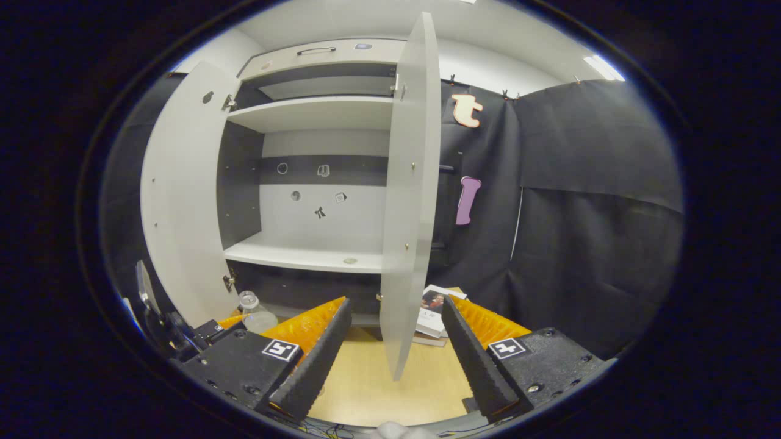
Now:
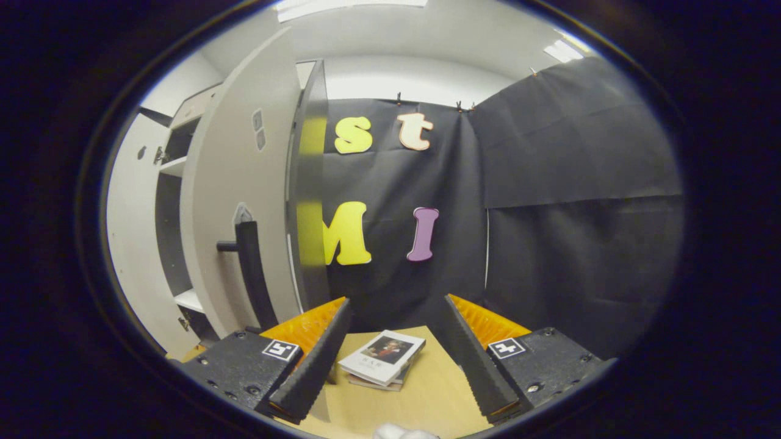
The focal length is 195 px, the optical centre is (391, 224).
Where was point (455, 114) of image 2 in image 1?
[501, 101]
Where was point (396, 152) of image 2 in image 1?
[449, 125]
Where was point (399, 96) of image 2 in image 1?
[453, 78]
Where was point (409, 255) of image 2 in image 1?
[451, 218]
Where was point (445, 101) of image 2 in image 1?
[493, 88]
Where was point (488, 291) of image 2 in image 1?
[512, 263]
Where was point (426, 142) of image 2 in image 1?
[476, 122]
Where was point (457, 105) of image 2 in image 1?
[504, 93]
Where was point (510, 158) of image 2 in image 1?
[547, 147]
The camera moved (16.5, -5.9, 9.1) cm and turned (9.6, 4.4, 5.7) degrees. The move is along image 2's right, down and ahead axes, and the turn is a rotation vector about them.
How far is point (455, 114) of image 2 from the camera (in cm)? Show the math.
In image 1: (501, 101)
Lens distortion: too large to triangulate
Depth ~ 93.4 cm
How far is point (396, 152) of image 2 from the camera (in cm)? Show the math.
In image 1: (449, 125)
Lens distortion: too large to triangulate
Depth ~ 91.5 cm
